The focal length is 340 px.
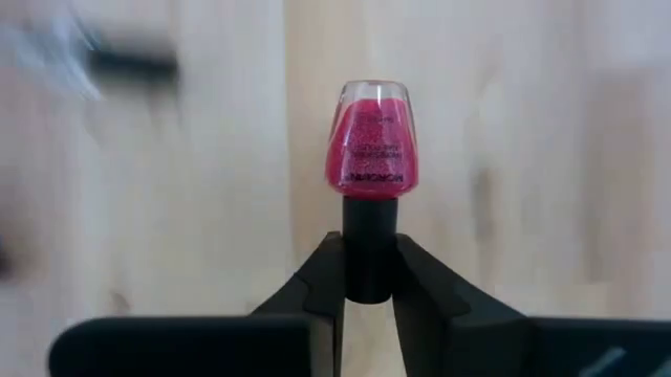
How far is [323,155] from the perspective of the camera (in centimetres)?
15.1

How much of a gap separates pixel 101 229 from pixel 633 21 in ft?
0.852

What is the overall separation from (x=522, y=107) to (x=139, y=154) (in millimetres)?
174

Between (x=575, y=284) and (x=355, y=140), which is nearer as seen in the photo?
(x=355, y=140)

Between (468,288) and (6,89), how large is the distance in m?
0.203

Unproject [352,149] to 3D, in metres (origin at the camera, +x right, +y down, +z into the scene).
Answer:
(0.004, -0.010, 0.088)

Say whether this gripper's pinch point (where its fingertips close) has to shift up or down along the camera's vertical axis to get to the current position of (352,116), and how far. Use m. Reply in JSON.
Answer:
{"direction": "up", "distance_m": 0.037}

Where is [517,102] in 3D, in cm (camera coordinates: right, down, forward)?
(8.2, -4.0, 15.3)

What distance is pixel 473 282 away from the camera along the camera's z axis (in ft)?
0.496

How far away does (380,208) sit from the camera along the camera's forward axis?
0.090 meters

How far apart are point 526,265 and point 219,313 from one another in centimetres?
13.9

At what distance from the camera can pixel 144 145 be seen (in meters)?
0.150

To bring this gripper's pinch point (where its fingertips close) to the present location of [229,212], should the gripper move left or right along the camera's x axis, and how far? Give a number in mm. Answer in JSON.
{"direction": "left", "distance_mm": 58}

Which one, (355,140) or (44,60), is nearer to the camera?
(355,140)

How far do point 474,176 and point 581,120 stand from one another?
0.056 m

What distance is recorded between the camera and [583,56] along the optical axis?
0.154 meters

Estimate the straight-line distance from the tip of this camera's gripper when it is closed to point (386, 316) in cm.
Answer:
5.7

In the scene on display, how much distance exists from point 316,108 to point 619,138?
0.139 meters

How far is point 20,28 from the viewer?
15.1 centimetres

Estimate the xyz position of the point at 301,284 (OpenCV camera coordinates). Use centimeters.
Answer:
(-0.7, 2.0, 7.0)

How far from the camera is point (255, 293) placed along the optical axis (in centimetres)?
14.9

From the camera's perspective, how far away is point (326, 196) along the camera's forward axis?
15.1 cm

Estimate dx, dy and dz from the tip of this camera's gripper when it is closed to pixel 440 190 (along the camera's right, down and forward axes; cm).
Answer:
(3.6, -1.8, 4.3)

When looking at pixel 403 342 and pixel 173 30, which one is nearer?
pixel 403 342

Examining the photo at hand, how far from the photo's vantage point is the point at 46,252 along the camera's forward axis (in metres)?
0.149
